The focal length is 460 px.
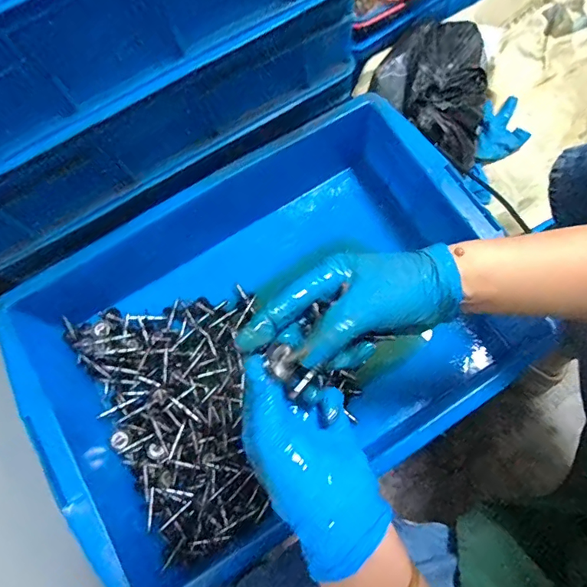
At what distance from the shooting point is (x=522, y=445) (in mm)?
720

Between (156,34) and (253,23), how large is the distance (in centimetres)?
9.0

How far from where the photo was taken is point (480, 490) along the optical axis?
27.78 inches

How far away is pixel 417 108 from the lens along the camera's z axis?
62.1 centimetres

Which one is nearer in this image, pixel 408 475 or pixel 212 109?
pixel 212 109

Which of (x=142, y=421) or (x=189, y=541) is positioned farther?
(x=142, y=421)

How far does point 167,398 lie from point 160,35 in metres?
0.375

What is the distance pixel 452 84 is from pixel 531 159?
0.164 meters

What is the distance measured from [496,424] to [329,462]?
56.1cm

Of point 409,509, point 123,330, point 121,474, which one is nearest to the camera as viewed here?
point 121,474

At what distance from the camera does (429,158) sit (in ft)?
1.669

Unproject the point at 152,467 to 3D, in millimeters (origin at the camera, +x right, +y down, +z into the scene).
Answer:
(-154, 191, 516)

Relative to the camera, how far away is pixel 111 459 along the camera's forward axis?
51.2 centimetres

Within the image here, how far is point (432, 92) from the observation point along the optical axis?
0.630 meters

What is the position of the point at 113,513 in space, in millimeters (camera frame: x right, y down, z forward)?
(-172, 211, 455)

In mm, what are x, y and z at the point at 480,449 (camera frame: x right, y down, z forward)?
(305, 255, 731)

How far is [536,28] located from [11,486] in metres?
0.972

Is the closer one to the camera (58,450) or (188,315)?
(58,450)

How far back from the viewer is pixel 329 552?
0.854ft

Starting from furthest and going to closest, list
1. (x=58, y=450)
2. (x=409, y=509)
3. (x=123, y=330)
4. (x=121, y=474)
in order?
1. (x=409, y=509)
2. (x=123, y=330)
3. (x=121, y=474)
4. (x=58, y=450)

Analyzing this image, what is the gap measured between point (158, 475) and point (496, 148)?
0.643 metres

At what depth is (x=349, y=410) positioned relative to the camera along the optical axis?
1.760 ft

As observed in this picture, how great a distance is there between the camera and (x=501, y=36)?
2.549ft
